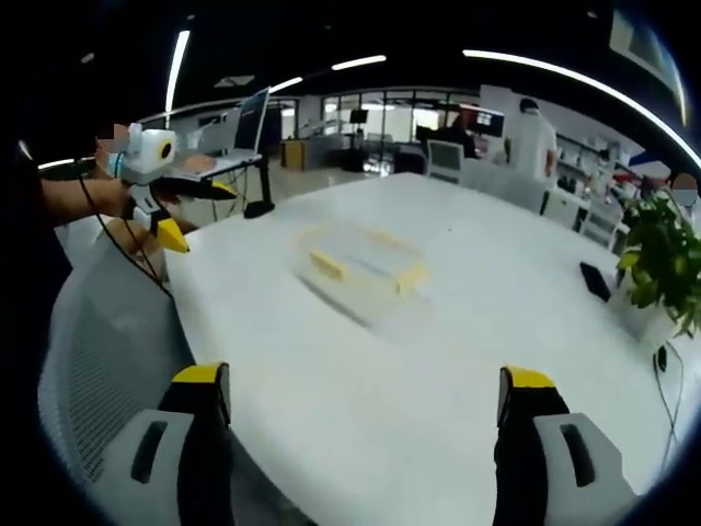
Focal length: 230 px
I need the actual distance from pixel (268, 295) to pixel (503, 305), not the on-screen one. My estimate is 0.369 m.
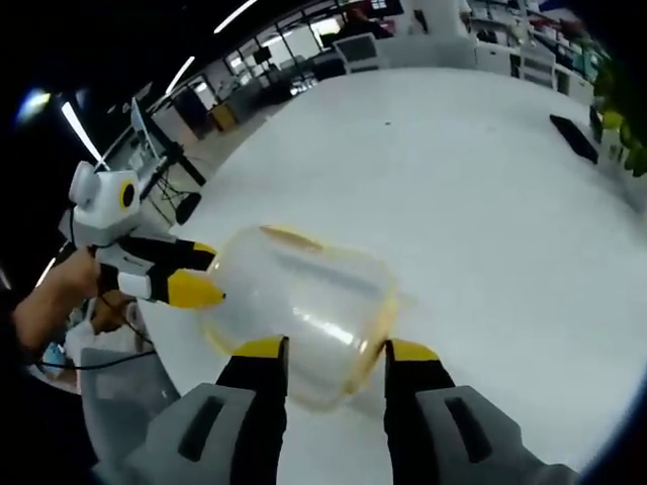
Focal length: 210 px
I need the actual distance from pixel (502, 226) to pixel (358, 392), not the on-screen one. My estimate is 0.221 m.
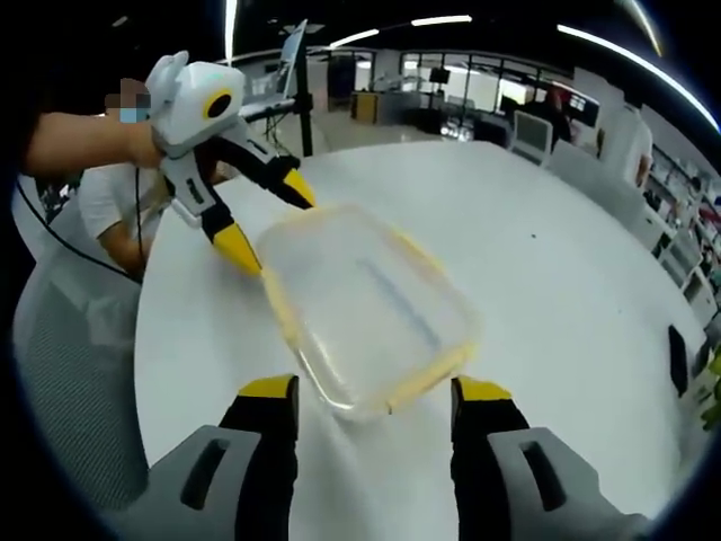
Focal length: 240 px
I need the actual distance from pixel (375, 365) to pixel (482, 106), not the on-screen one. My estimate is 5.512 m.
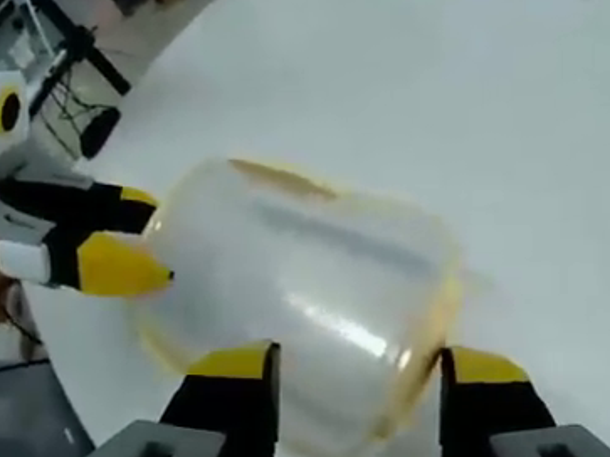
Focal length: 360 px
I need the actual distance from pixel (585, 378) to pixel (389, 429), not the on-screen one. My estimate is 0.104 m.
